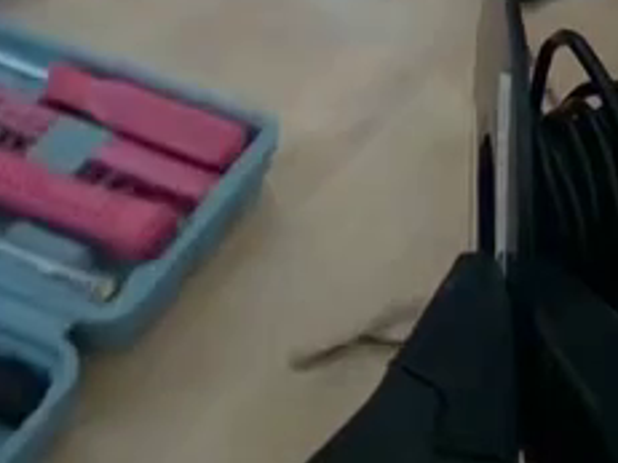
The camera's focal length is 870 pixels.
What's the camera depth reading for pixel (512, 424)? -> ~6.6 centimeters
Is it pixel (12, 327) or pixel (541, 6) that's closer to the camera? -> pixel (12, 327)
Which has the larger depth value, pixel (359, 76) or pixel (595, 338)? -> pixel (359, 76)
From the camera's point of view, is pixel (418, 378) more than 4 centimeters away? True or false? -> true
